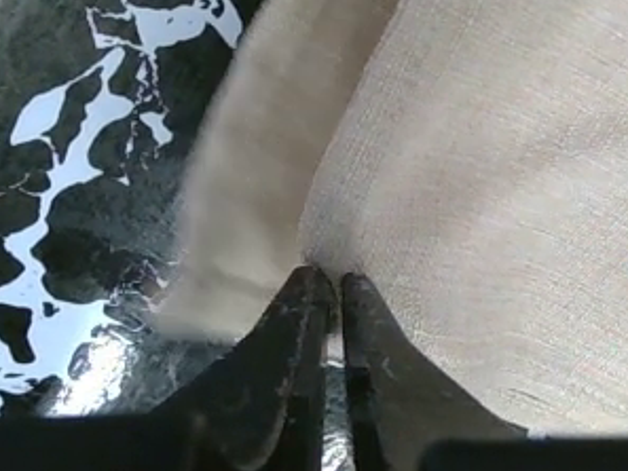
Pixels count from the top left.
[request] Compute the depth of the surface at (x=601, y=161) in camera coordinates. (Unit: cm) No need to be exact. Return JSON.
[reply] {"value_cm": 17}
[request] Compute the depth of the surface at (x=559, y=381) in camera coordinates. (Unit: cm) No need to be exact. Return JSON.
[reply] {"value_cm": 20}
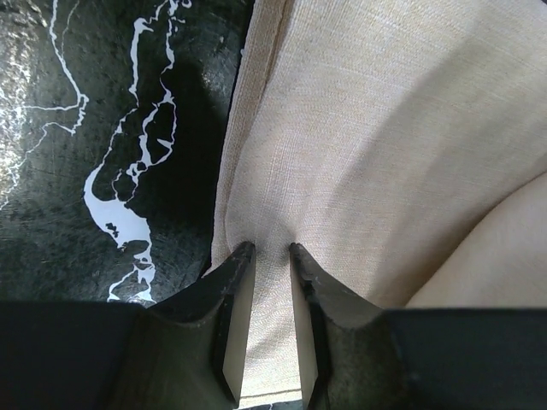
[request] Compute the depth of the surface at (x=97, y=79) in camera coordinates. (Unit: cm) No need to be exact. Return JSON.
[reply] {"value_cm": 10}
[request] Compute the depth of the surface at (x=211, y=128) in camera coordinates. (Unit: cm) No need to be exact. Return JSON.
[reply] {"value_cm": 12}
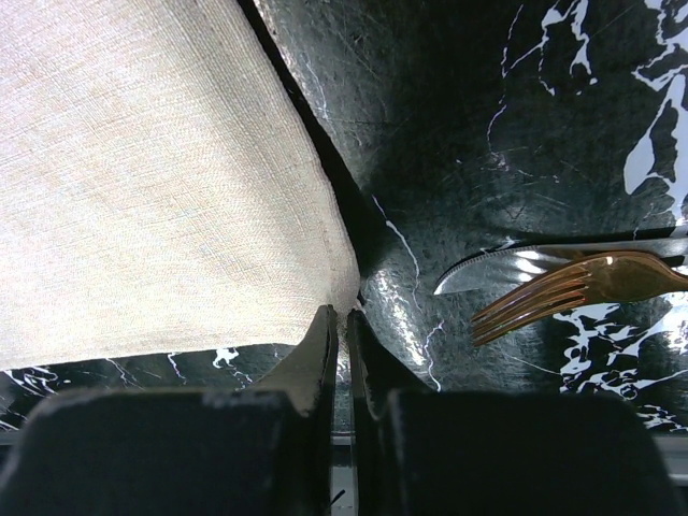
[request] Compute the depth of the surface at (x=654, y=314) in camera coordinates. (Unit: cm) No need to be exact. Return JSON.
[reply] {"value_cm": 14}
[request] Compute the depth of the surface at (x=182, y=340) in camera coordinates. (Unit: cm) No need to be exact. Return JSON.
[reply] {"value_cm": 20}
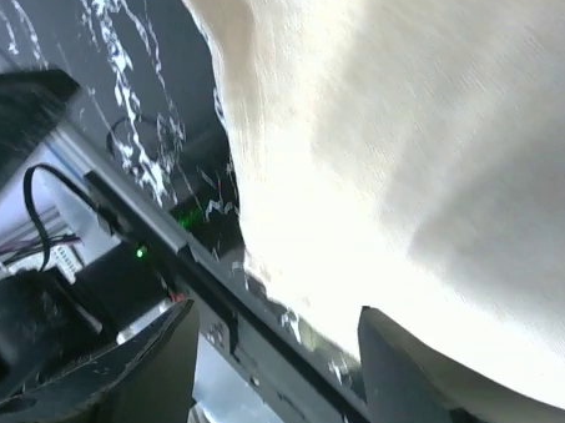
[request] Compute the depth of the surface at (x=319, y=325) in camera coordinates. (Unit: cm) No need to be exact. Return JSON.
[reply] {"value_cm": 26}
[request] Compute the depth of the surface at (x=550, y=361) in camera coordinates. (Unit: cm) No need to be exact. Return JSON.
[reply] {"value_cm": 15}
